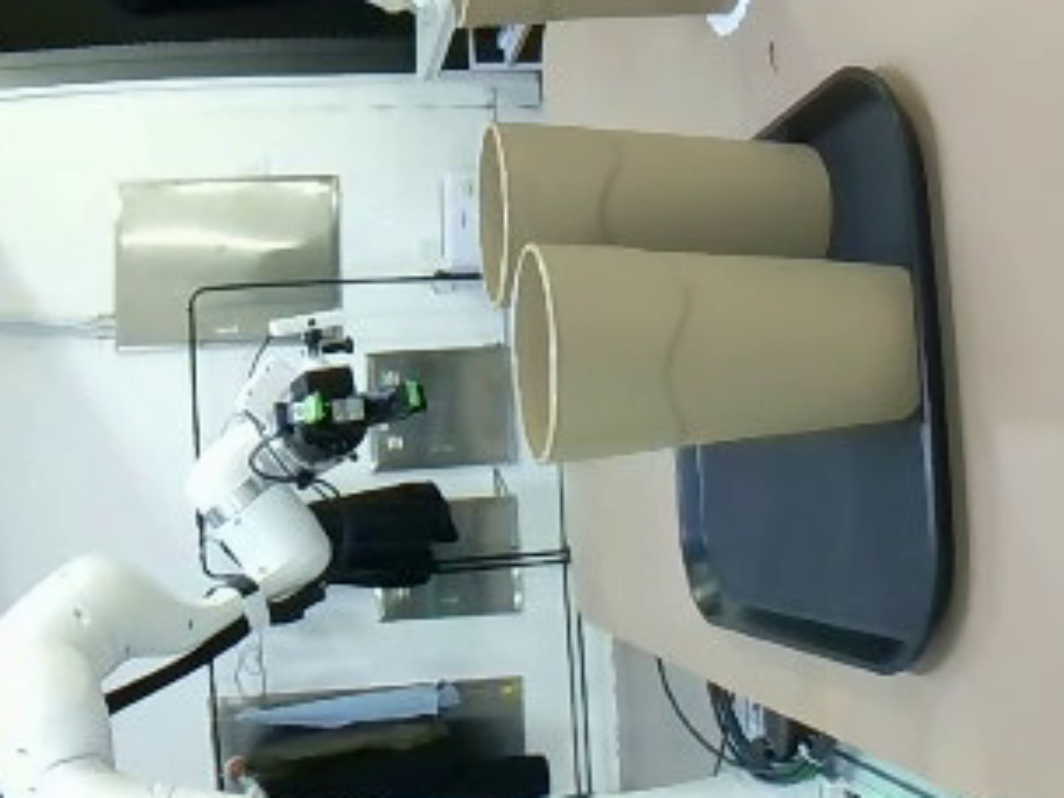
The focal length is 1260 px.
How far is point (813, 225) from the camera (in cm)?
57.4
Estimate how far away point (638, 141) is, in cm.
55.9
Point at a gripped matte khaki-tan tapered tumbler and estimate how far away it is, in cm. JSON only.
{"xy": [638, 348], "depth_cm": 45.6}
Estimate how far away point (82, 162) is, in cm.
408.7
